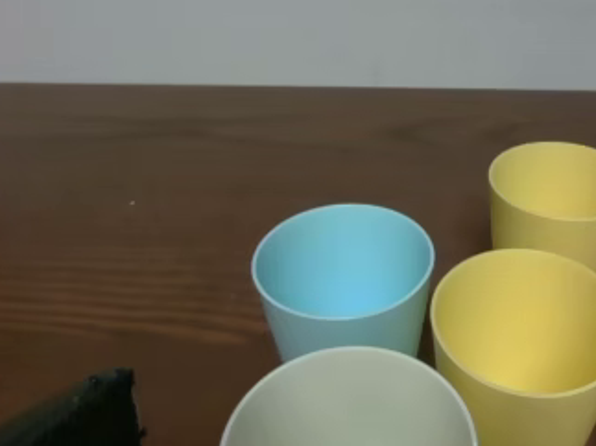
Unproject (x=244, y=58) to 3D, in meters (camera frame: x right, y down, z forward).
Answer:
(-0.051, -0.165, 0.607)

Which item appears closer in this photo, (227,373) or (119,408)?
(119,408)

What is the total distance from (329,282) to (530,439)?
0.410ft

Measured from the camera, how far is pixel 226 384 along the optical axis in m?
0.319

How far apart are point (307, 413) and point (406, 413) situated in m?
0.035

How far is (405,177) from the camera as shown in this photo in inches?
17.97

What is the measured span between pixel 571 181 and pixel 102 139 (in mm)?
403

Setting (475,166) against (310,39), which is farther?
(310,39)

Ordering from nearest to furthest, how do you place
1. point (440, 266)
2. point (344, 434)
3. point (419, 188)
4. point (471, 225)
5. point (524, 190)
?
1. point (344, 434)
2. point (524, 190)
3. point (440, 266)
4. point (471, 225)
5. point (419, 188)

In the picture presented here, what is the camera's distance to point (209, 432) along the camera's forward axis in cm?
29.9

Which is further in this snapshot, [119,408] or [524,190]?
[524,190]

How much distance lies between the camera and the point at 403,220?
10.60 inches

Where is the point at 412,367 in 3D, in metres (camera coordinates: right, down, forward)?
(0.039, 0.049, 0.204)

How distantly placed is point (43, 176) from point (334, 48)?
0.905 ft

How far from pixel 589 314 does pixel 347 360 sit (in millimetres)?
103

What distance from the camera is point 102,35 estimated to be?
627mm

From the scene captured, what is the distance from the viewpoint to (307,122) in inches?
21.53

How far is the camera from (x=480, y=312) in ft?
0.848

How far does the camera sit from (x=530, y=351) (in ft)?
0.874

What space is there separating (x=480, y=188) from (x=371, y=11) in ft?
0.725

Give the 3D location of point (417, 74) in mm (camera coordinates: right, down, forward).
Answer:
(119, -147, 578)

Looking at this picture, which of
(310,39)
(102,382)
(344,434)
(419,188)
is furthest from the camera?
(310,39)

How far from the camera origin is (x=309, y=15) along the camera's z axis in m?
0.568
